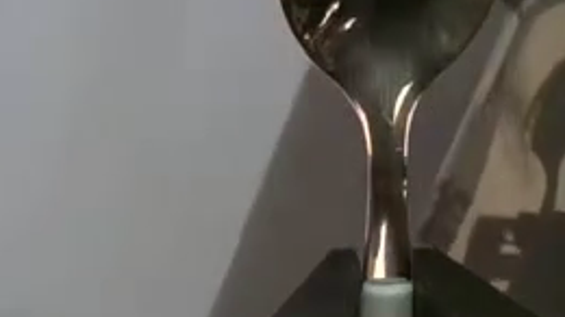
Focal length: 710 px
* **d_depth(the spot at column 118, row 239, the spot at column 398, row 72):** 12.0 centimeters
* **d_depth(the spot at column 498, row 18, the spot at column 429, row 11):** 7.0 centimeters
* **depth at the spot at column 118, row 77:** 22.2 centimeters
